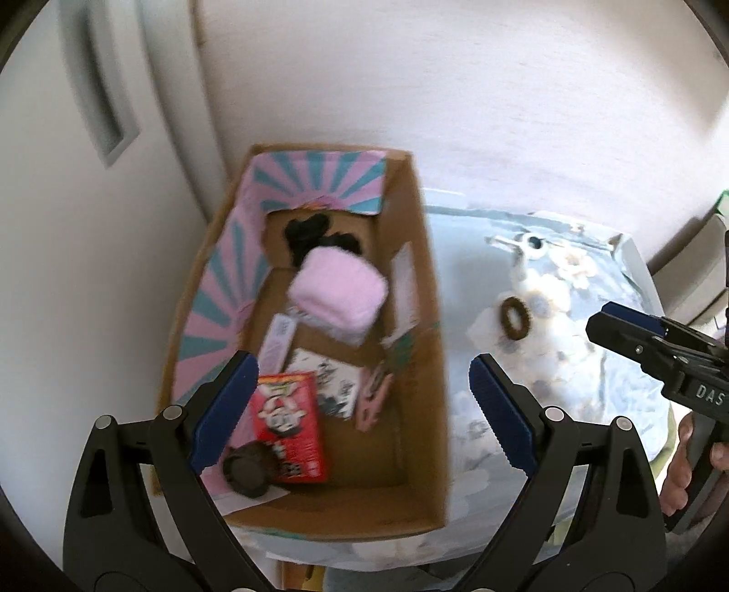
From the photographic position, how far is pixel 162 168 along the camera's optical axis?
8.10 inches

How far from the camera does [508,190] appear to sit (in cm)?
35.9

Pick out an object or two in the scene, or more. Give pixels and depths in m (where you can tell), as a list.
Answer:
- pink fluffy pouch (337, 296): 0.229 m
- cardboard box (424, 283): 0.199 m
- red carton (292, 424): 0.206 m
- recessed handle (103, 91)
- brown hair ring (516, 319)

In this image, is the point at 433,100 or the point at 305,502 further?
the point at 433,100

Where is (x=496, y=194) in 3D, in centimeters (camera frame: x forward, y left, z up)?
(36.7, -20.0, 14.9)

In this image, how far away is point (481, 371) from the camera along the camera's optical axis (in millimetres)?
95

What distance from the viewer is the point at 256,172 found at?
0.839ft

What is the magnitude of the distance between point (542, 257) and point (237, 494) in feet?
1.485

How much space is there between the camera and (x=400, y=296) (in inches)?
9.42

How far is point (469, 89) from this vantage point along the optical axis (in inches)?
8.85

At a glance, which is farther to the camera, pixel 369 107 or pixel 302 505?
pixel 369 107

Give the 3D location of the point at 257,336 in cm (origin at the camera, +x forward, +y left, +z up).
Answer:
(25.3, 10.1, -4.1)

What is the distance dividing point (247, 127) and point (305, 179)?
8.6 cm

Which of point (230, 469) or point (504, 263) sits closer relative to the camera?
point (230, 469)

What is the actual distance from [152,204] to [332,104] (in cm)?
20.3

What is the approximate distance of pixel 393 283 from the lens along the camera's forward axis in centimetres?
25.8

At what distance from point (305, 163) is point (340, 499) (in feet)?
1.004

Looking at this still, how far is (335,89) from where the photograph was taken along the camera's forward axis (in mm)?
217
